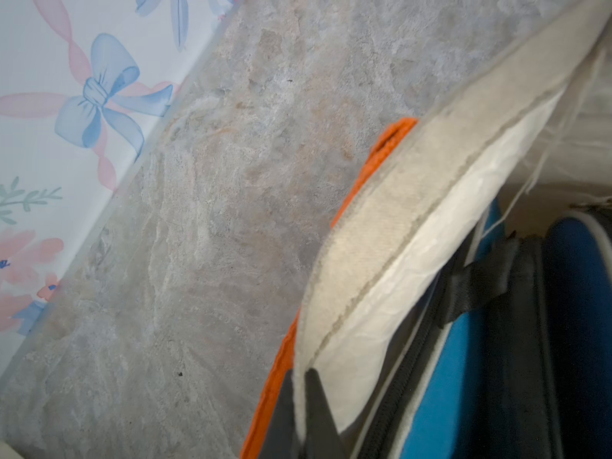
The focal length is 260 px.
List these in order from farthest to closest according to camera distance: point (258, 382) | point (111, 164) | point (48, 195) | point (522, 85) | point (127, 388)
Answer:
point (111, 164) > point (48, 195) > point (127, 388) > point (258, 382) > point (522, 85)

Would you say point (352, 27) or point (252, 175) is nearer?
point (252, 175)

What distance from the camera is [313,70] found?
0.36 metres

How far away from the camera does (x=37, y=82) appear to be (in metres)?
0.29

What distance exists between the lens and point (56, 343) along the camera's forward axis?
33.7cm

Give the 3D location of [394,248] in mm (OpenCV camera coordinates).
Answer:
(28, 6, 83)

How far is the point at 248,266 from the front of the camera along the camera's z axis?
1.008 feet

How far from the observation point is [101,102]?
0.34 meters

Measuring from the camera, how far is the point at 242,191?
0.34 metres

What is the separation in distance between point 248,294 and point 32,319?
1.130 ft

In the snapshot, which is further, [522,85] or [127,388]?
[127,388]

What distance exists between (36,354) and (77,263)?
0.395 ft

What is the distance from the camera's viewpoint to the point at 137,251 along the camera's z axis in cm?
34.7

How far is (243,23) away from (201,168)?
24.3 centimetres

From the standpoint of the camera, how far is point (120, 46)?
0.34 m

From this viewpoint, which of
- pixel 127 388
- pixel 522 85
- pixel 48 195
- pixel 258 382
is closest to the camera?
pixel 522 85

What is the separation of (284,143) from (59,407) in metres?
0.42

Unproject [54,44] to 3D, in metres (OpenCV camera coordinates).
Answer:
(-0.285, -0.196, 0.289)

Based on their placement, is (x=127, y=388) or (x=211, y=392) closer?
(x=211, y=392)

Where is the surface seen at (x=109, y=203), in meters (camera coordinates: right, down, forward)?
(-0.300, -0.037, 0.387)

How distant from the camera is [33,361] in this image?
0.34m

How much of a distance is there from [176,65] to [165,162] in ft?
0.52

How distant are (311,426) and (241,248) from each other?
265mm
